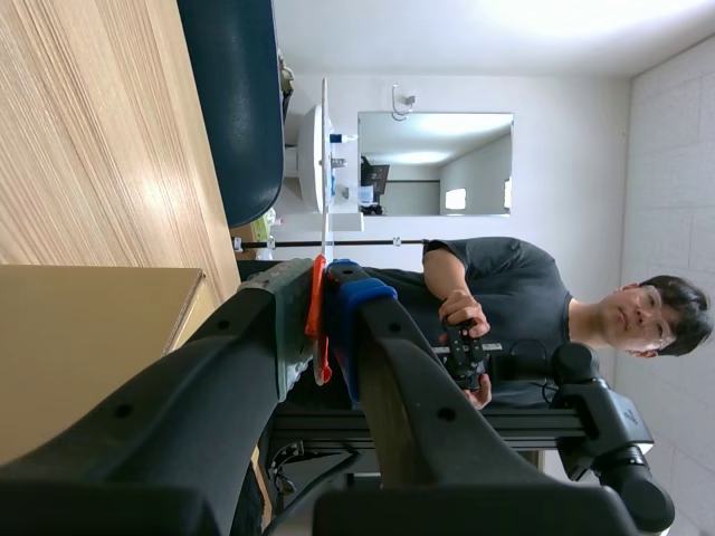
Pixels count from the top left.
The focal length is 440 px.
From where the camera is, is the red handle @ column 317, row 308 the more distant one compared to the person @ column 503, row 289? nope
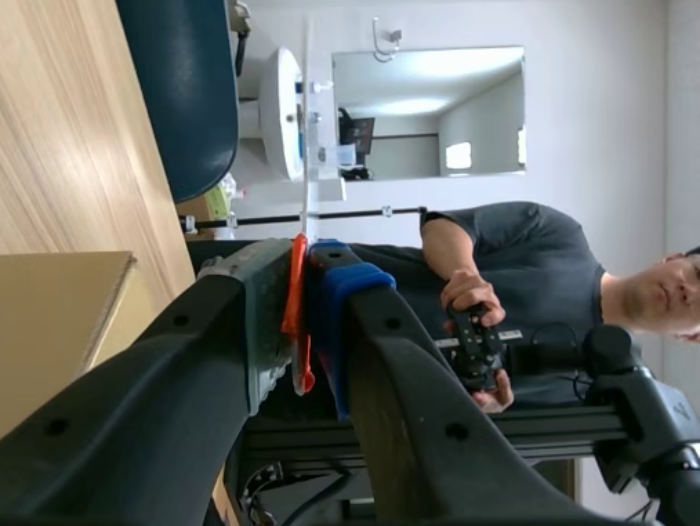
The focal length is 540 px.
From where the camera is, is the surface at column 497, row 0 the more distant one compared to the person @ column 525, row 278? yep
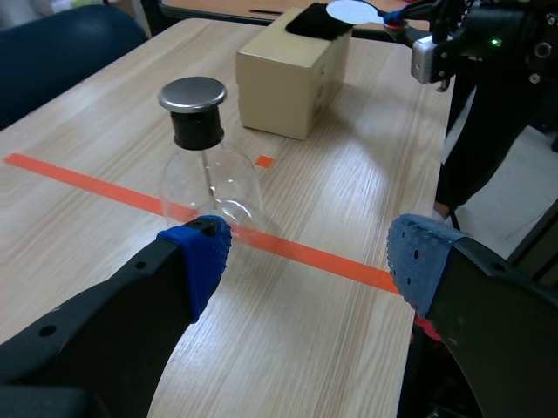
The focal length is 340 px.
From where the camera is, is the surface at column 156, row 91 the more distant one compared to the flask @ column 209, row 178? yep
